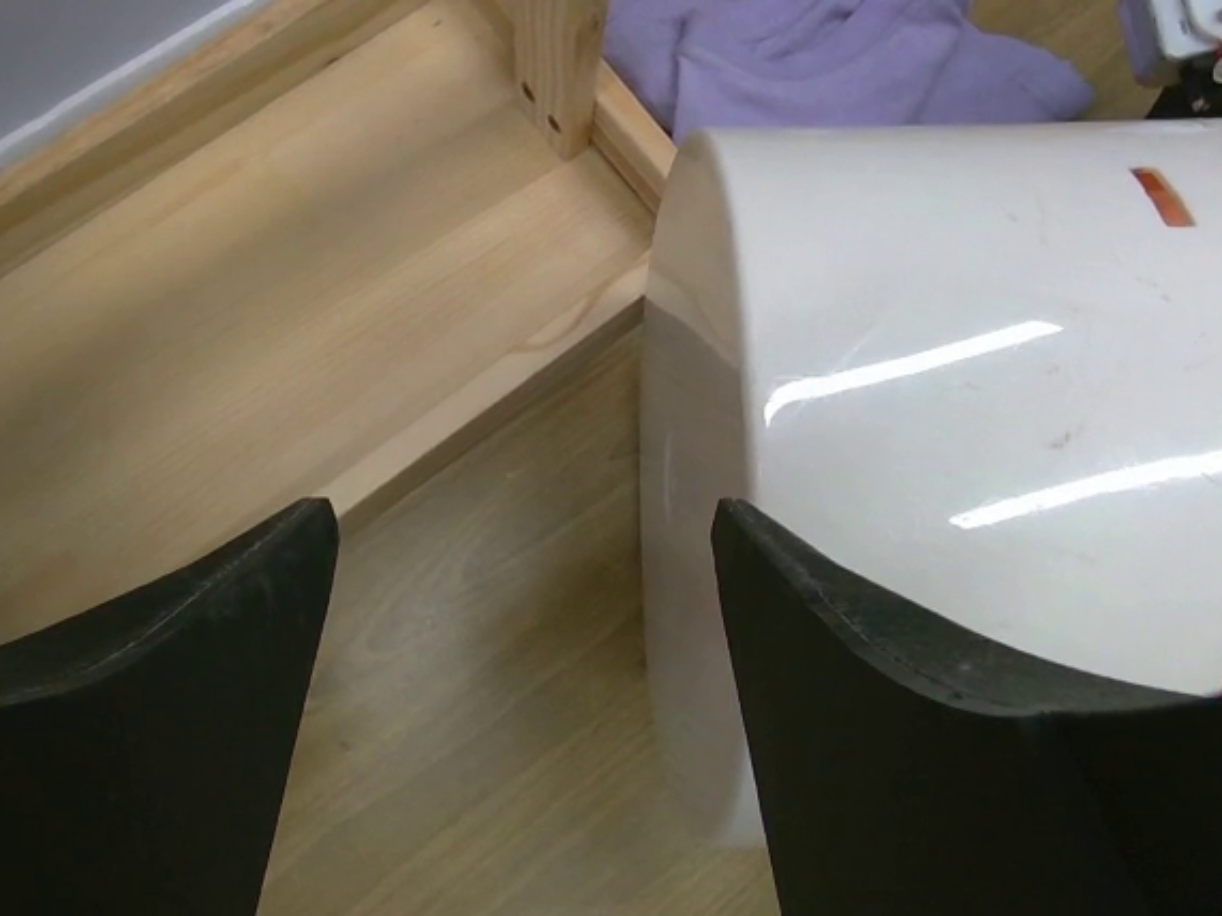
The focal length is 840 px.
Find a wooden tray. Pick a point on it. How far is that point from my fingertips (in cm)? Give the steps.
Where the fingertips would meet: pixel (521, 518), depth ≈ 14.9 cm
Wooden tray: pixel (279, 283), depth ≈ 44.1 cm
Forward = object depth − fingertip depth = 44.1 − 14.9 = 29.2 cm
Right of the fingertips ≈ -14.0 cm
Down from the fingertips ≈ -8.7 cm
Total distance = √(forward² + right² + down²) = √(29.2² + (-14.0)² + (-8.7)²) = 33.5 cm
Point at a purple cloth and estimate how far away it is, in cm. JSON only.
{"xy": [730, 37], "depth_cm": 44.3}
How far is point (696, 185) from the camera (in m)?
0.24
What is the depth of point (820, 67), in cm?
44.3
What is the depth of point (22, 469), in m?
0.42
